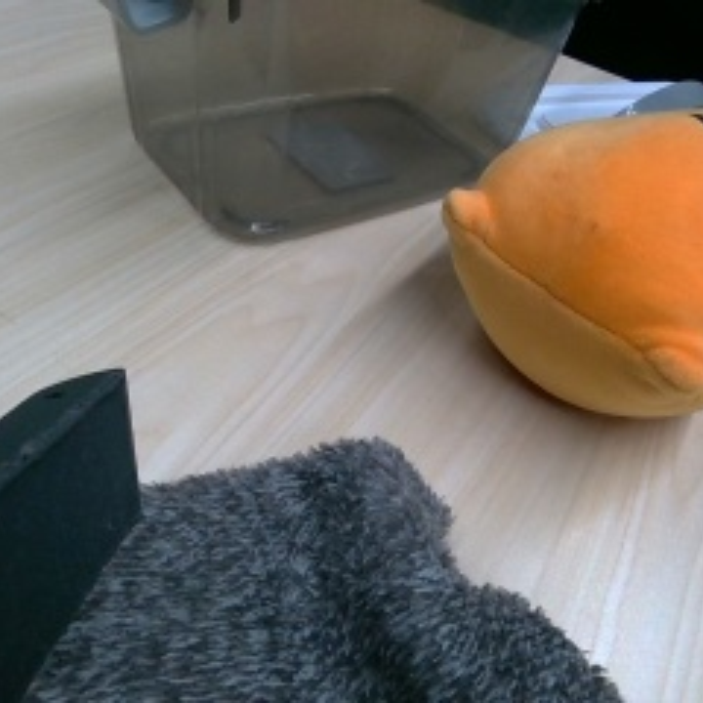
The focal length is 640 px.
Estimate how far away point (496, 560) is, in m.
0.209
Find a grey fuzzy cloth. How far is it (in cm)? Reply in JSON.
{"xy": [282, 593], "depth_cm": 17.1}
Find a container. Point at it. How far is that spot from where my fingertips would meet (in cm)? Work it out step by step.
Where the fingertips would meet: pixel (426, 394), depth ≈ 11.4 cm
Container: pixel (326, 109), depth ≈ 27.1 cm
Forward = object depth − fingertip depth = 27.1 − 11.4 = 15.7 cm
Right of the fingertips ≈ -2.9 cm
Down from the fingertips ≈ -11.1 cm
Total distance = √(forward² + right² + down²) = √(15.7² + (-2.9)² + (-11.1)²) = 19.4 cm
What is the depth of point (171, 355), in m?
0.246
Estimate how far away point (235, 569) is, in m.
0.171
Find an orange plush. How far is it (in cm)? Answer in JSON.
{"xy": [628, 224], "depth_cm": 20.7}
